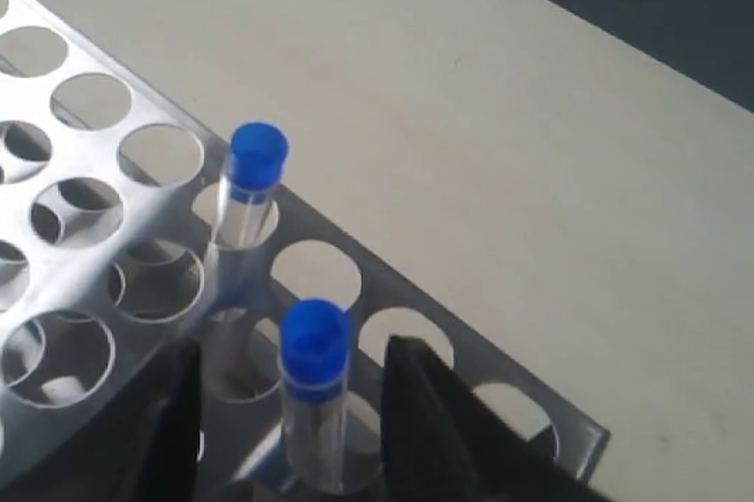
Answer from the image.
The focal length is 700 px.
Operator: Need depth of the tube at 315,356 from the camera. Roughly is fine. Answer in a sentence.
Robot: It's about 12 centimetres away.
